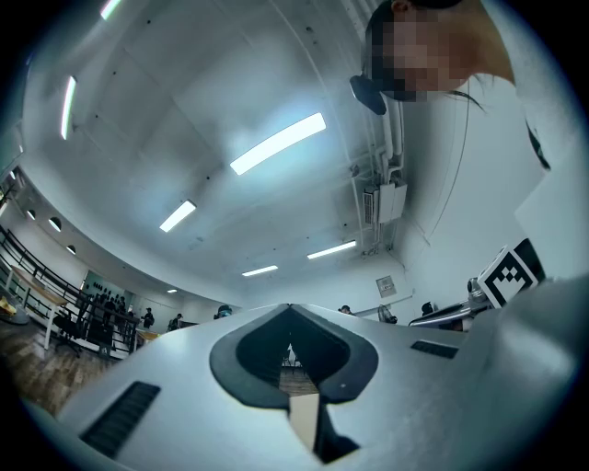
Input: Pick the nearer of pixel (316, 118) and pixel (288, 278). Tell me briefly.
Output: Should be pixel (316, 118).
Input: Pixel (261, 187) closer than pixel (214, 274)? Yes or no?
Output: Yes.
Input: Pixel (178, 277) closer than pixel (359, 163)? Yes or no?
Output: No.
Input: What's the straight distance from pixel (288, 278) over to pixel (214, 274)? Tell me briefly.
Output: roughly 2.70 m
Input: What's the camera depth reading for pixel (409, 241)? Tell me briefly.
Output: Looks like 2.85 m.
Input: Report the point-to-point distance between pixel (261, 187) and pixel (316, 118). Tell me briefly.
Output: ~1.78 m
